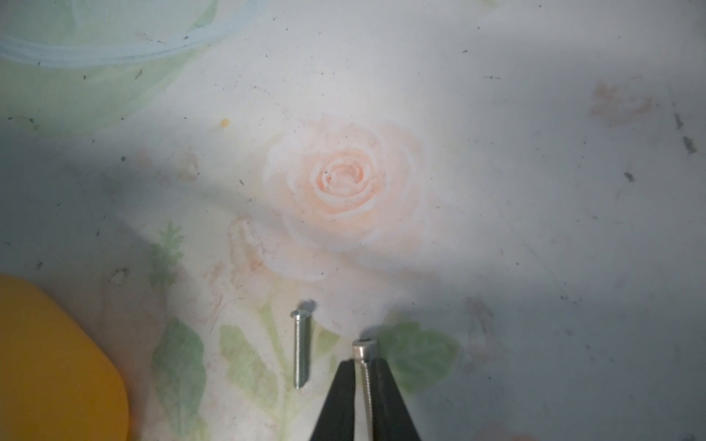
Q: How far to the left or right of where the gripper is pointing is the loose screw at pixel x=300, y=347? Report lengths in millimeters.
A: 29 millimeters left.
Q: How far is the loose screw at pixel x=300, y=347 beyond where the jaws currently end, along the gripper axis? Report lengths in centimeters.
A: 2.4 centimeters.
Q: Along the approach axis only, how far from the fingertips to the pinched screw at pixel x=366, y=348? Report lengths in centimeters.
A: 2.0 centimeters.
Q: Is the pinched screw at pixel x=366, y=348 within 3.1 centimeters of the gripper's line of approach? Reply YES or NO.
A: YES.
